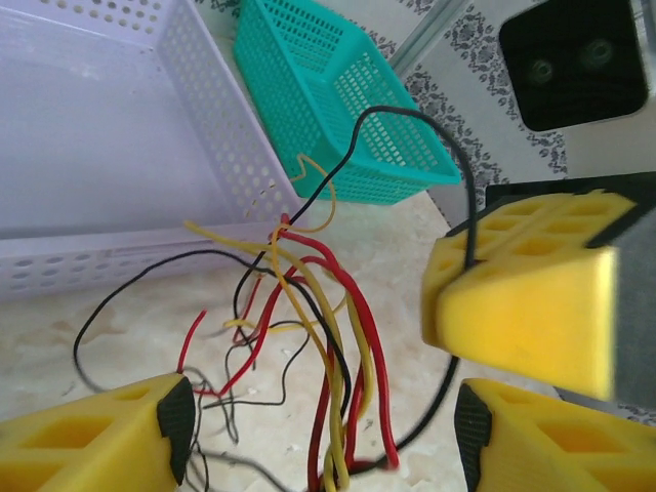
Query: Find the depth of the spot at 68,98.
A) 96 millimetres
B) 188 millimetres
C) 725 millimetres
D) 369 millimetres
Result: D
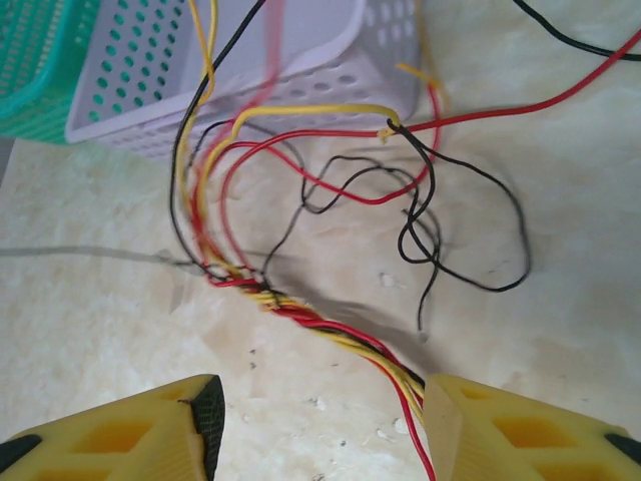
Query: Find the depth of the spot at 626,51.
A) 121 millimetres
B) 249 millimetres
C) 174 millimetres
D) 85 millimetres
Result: C
